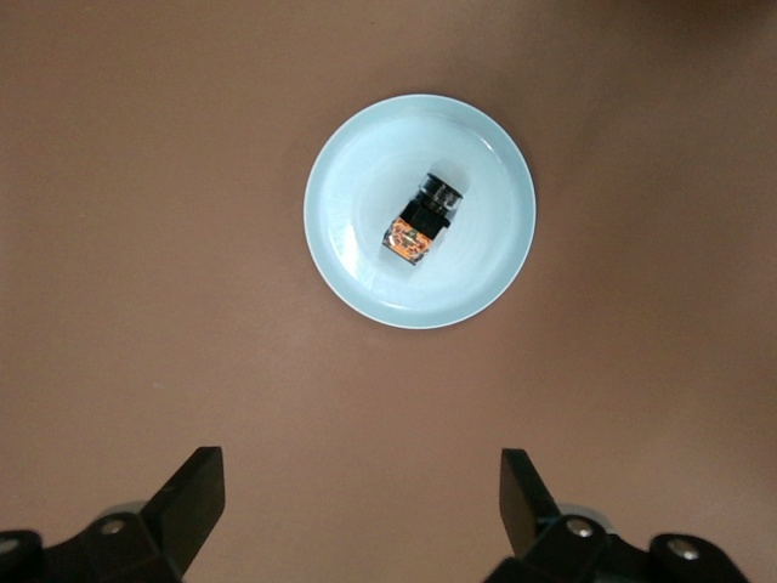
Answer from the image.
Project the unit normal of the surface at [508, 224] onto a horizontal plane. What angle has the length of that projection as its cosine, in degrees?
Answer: 74 degrees
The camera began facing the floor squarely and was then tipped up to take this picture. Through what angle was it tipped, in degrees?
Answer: 13 degrees
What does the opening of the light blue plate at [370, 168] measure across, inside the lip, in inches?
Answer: 6.9 in
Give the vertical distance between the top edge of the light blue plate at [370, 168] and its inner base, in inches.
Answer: 0.5 in
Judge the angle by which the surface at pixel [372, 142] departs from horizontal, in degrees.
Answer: 10 degrees
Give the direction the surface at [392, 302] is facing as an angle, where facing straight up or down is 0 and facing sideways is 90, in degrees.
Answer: 14 degrees
